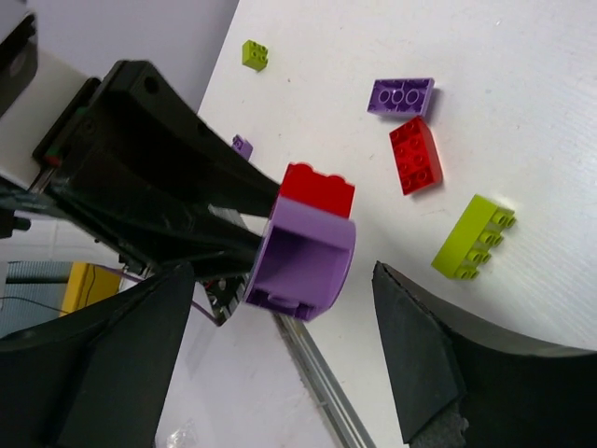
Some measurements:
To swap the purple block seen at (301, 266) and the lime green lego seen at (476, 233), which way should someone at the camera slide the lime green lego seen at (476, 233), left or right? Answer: left
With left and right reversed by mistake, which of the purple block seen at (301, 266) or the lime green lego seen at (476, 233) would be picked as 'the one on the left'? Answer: the lime green lego
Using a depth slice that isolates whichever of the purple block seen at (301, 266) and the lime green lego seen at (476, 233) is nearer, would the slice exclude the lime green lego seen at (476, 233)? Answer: yes
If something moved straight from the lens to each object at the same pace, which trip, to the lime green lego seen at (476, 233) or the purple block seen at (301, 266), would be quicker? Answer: the purple block
